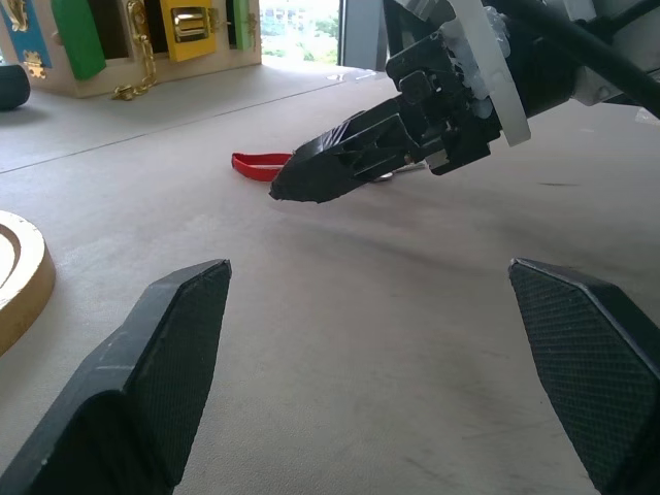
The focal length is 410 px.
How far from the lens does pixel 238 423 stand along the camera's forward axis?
10.9cm

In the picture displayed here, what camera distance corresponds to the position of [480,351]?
0.13m

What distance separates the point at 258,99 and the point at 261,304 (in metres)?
0.34

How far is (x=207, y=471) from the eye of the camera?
97 mm

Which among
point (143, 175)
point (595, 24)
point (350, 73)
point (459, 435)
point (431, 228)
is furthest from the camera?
point (350, 73)

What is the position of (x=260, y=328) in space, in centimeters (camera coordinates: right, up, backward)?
(-2.4, -2.8, -14.0)

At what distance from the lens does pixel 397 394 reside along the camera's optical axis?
0.12 meters

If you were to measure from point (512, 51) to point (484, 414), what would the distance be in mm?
134

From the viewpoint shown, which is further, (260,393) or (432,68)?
(432,68)

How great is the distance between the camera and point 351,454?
0.10 meters

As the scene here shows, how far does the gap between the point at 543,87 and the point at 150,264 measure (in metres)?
0.18

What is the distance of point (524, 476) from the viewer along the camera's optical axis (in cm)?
9.8

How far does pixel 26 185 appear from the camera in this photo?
0.23 m

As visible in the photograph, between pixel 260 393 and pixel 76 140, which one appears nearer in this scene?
pixel 260 393

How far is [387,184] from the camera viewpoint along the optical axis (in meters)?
0.24

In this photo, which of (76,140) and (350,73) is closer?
(76,140)

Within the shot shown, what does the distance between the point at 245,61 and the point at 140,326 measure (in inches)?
23.29

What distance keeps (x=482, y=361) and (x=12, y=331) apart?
0.492ft

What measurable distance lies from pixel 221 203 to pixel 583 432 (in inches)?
7.35

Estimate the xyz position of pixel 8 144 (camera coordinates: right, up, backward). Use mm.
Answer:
(-229, 73, -285)

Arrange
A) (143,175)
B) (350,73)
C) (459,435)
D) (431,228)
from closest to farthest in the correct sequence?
(459,435), (431,228), (143,175), (350,73)

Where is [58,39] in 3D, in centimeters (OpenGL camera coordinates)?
(-24.9, 19.0, -36.6)

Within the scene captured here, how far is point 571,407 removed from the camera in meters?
0.07
